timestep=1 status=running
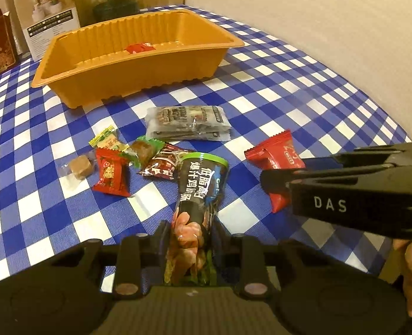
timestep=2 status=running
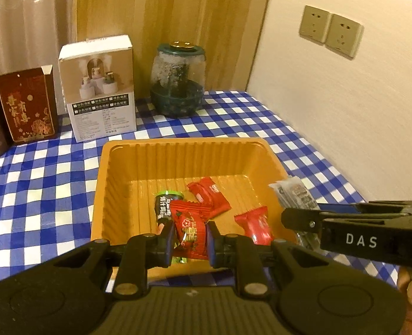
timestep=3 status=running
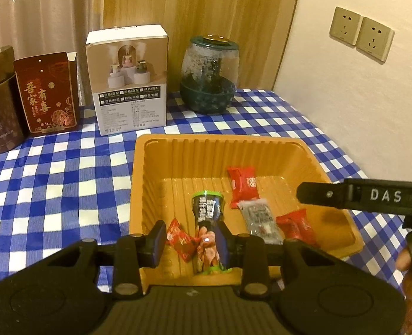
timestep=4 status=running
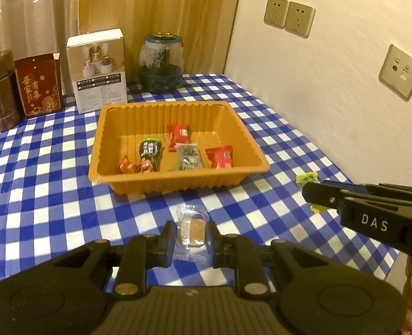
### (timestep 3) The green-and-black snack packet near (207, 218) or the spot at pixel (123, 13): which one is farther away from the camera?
spot at pixel (123, 13)

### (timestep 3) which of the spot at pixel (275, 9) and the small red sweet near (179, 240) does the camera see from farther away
spot at pixel (275, 9)

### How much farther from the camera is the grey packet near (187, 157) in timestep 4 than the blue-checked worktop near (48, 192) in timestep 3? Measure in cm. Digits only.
11.9

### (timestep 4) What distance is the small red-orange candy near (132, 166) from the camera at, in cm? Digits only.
34.8

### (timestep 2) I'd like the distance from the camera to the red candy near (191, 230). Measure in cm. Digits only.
14.6

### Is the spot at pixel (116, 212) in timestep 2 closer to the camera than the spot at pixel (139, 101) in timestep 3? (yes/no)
Yes

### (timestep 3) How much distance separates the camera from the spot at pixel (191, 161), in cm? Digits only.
32.5

